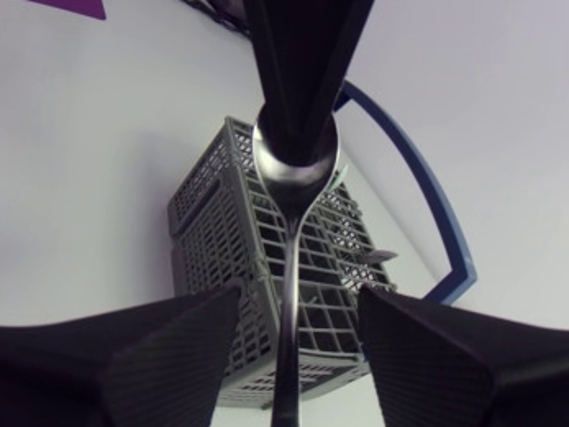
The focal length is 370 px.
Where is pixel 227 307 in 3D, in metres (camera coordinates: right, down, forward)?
(-0.019, 0.032, 0.122)

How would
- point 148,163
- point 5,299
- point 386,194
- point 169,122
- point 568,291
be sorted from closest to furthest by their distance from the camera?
point 5,299 → point 148,163 → point 169,122 → point 568,291 → point 386,194

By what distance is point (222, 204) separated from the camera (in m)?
0.287

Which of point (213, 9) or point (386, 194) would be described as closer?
point (386, 194)

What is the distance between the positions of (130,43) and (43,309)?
48.1 centimetres

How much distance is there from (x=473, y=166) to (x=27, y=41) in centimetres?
81.3

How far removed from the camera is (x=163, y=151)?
42.7 centimetres

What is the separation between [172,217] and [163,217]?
0.54 inches

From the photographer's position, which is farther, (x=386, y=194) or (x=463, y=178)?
(x=386, y=194)

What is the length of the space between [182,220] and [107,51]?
13.17 inches

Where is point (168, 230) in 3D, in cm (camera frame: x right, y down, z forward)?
(-11.5, 1.8, 35.7)

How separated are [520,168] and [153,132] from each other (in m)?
0.667

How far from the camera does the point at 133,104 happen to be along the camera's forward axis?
0.445m

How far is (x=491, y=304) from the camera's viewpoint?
676 millimetres

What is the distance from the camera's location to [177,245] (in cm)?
33.1

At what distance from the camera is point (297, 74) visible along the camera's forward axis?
108mm

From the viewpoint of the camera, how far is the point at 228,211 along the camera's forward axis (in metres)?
0.280

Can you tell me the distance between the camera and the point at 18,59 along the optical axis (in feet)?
1.104

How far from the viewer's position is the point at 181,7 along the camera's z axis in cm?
81.6

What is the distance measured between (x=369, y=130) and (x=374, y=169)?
96 millimetres

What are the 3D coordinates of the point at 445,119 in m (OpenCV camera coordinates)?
(0.345, -0.201, 0.731)

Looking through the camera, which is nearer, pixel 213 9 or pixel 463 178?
pixel 463 178

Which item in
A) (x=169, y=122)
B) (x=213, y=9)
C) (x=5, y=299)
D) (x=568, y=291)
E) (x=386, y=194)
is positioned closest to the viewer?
(x=5, y=299)
